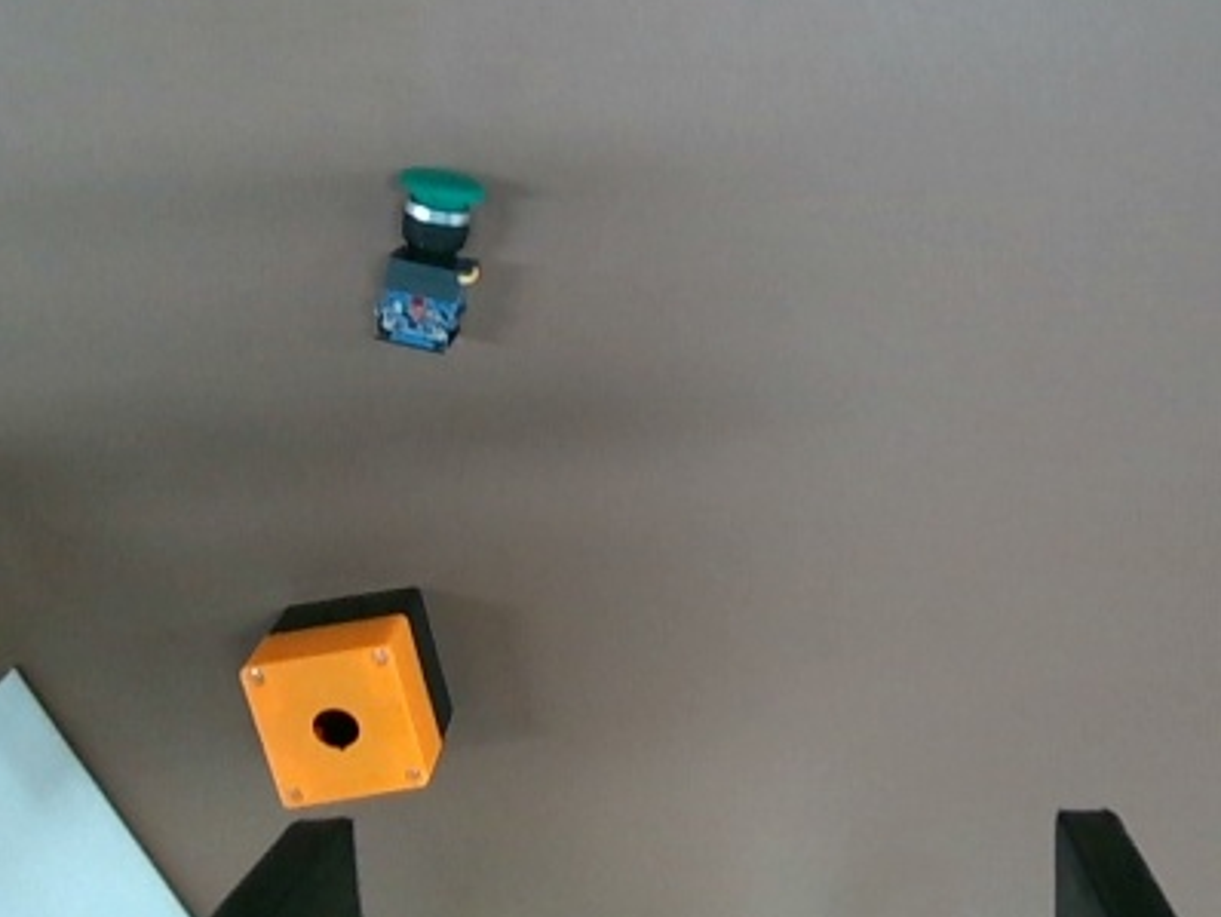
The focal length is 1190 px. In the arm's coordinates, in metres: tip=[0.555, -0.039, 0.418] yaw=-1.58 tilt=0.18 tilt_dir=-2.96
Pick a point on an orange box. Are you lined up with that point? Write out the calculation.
Orange box: pixel (345, 682)
Where the gripper would land: (722, 276)
Gap right in the picture ≈ -0.182 m
Gap up in the picture ≈ -0.177 m
Picture right, in the arm's axes = (cos(yaw), sin(yaw)) = (cos(-1.58), sin(-1.58)) = (-0.009, -1.000)
Picture up, in the arm's axes = (-sin(yaw), cos(yaw)) = (1.000, -0.009)
Move = gap right * picture right + gap up * picture up = -0.182 * (-0.009, -1.000) + (-0.177) * (1.000, -0.009) = (-0.175, 0.184) m
New position = tip + move = (0.555, -0.039) + (-0.175, 0.184) = (0.380, 0.145) m
Distance to move = sqrt((-0.175)^2 + 0.184^2) = 0.254 m
Lined up (within 0.02 m)? 0.254 >= 0.02, so no
